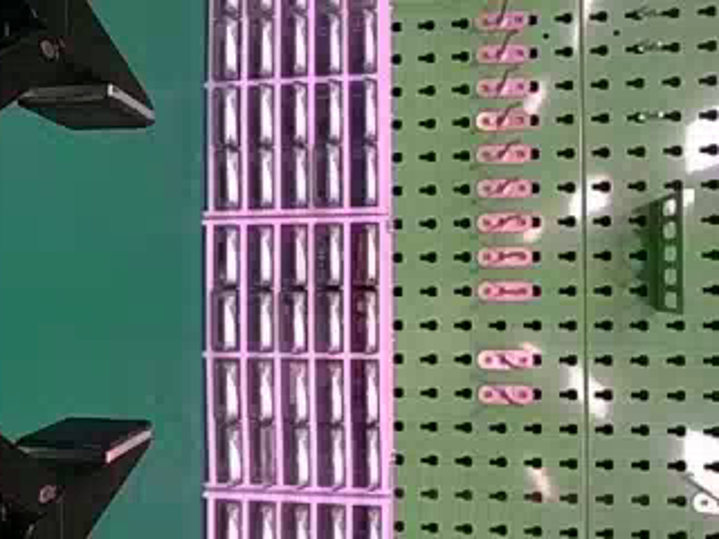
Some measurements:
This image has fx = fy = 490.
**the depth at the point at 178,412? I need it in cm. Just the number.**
54.5

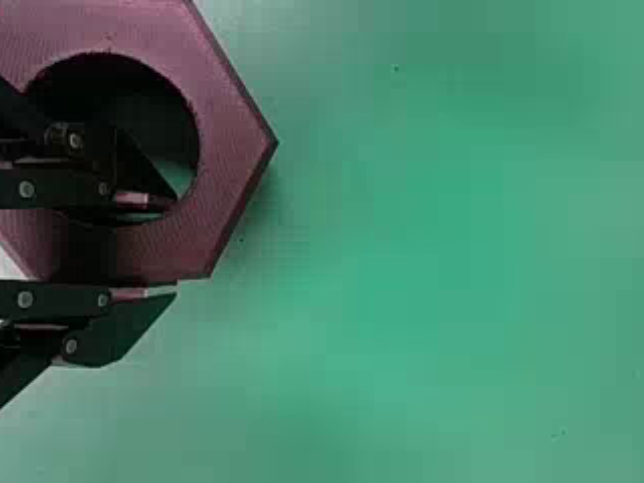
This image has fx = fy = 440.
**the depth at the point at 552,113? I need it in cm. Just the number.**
25.4

